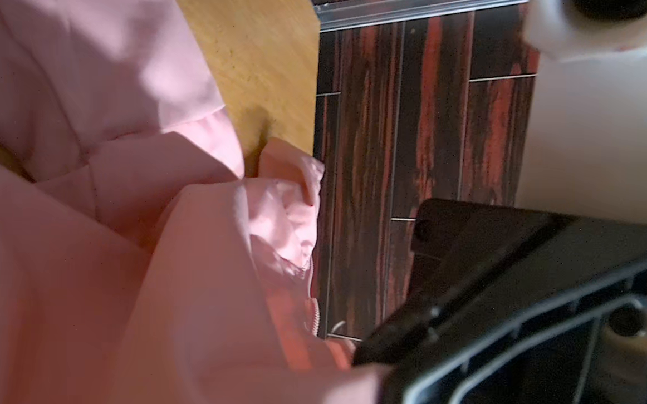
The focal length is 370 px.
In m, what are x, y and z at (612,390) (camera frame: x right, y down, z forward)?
(0.065, 0.041, 0.094)

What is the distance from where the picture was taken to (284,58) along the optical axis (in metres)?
0.574

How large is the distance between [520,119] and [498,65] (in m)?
0.095

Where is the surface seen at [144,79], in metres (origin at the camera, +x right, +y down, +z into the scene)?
(-0.114, -0.072, 0.233)

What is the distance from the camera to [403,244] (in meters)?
0.729

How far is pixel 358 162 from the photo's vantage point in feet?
2.504

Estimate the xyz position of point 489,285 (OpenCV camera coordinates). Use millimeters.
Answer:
(36, 18, 89)

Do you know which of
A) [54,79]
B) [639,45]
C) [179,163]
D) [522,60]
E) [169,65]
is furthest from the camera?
[522,60]

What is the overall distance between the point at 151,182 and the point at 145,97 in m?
0.057

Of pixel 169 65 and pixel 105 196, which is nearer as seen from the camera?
pixel 105 196

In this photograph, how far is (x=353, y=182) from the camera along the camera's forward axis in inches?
30.01

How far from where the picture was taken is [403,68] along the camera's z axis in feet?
2.489

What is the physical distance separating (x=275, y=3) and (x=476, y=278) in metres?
0.532

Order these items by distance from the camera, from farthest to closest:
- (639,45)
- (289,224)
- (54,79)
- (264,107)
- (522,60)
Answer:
(522,60)
(264,107)
(289,224)
(54,79)
(639,45)

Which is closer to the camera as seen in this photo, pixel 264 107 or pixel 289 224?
pixel 289 224

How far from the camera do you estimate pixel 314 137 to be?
2.591 feet

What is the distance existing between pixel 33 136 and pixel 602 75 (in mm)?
229

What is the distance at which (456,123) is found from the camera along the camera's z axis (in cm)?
72.8

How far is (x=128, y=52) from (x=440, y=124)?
601 mm

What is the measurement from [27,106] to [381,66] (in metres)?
0.671

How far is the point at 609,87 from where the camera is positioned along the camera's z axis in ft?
0.378

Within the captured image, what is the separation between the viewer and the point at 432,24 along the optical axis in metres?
0.753
